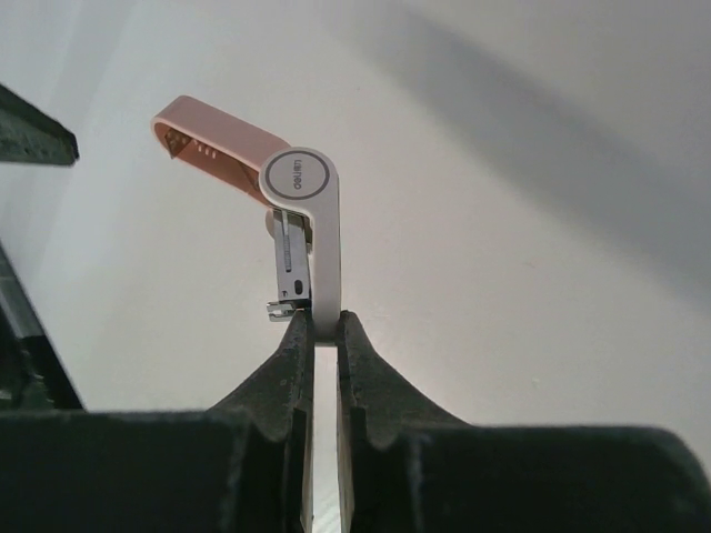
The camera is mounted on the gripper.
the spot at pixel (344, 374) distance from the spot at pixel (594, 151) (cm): 14.7
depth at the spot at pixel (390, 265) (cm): 23.6
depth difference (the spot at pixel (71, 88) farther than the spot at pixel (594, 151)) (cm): 21.3
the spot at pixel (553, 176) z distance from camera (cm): 19.6
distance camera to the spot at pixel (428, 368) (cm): 22.6
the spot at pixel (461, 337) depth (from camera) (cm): 21.7
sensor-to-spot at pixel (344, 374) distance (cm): 9.5
